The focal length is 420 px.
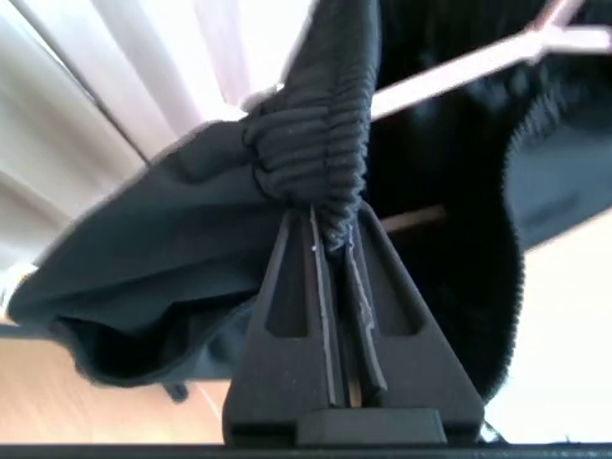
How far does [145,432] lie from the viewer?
1080 mm

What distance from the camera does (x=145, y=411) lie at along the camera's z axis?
43.30 inches

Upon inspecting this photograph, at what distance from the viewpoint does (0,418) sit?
3.608 feet

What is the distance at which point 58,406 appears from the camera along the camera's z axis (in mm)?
1110

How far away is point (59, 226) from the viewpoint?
3.661 ft

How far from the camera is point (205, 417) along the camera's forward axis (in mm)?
1091

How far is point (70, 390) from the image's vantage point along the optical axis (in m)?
1.122

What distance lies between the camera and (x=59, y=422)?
109.4cm
